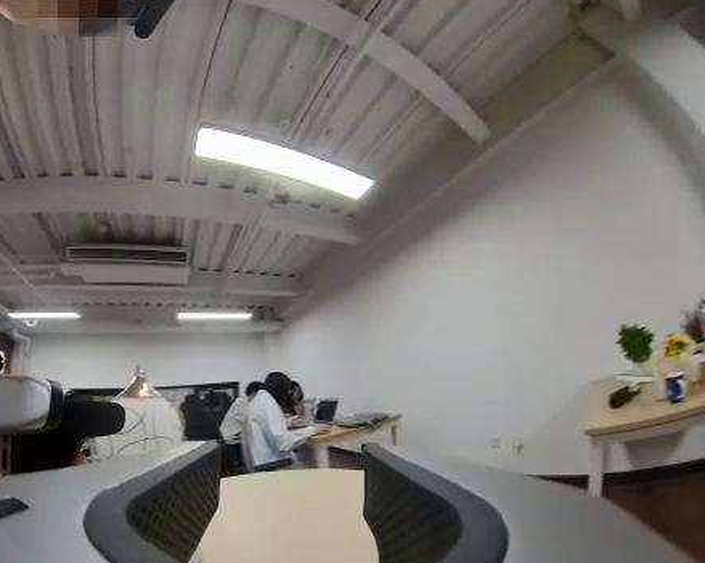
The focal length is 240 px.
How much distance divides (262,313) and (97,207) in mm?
3822

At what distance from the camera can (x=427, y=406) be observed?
219.7cm

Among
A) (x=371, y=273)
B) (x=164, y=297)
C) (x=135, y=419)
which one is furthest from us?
(x=164, y=297)

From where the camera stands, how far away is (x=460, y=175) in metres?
2.132

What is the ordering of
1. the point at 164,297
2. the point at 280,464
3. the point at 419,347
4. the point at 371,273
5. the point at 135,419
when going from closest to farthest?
the point at 135,419 → the point at 280,464 → the point at 419,347 → the point at 371,273 → the point at 164,297

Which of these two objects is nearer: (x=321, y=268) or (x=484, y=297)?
(x=484, y=297)

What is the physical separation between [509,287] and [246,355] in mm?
4652

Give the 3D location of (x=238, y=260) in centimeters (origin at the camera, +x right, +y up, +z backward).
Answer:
(-153.3, 32.3, -309.1)

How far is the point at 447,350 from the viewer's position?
2.160m

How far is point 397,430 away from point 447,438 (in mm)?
659

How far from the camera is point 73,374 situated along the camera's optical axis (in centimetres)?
230.6

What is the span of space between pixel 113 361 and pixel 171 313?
1.469 metres

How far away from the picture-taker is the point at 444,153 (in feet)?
7.322

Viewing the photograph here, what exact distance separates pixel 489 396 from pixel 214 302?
4.575 meters

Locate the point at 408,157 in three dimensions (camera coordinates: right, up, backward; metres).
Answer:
(0.582, 1.223, -2.391)

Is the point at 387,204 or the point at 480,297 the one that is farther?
the point at 387,204

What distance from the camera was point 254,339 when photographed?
4.828 meters

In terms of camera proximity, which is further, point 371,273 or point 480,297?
point 371,273

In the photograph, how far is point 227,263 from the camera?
10.126 feet

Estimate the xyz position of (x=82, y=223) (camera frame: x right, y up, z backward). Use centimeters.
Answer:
(-281.8, 79.4, -165.0)

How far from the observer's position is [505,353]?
5.843ft

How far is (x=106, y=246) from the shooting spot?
1822 mm

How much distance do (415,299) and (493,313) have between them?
0.786m
